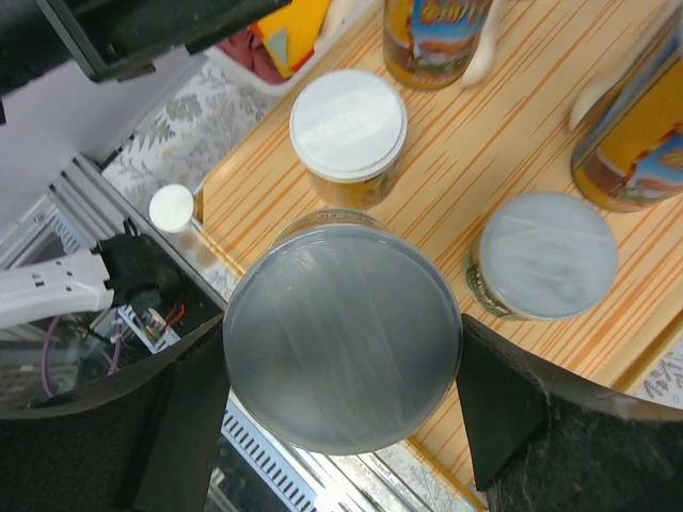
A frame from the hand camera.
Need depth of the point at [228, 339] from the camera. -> Around 0.12 m
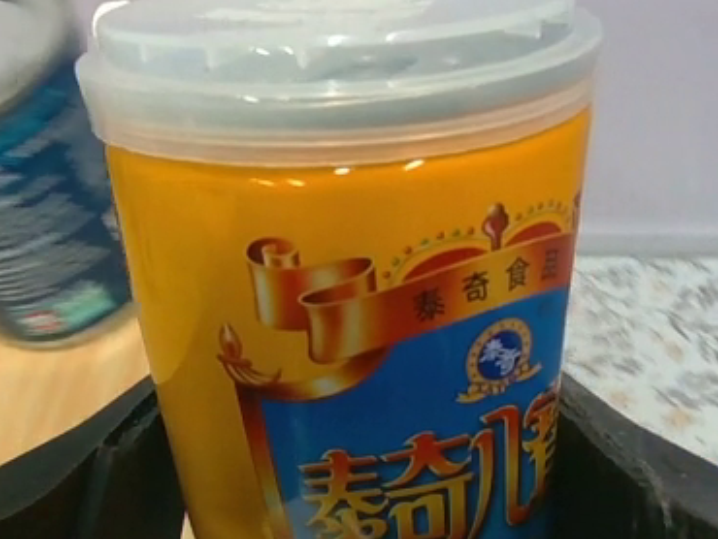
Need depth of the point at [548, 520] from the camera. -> Around 0.11 m
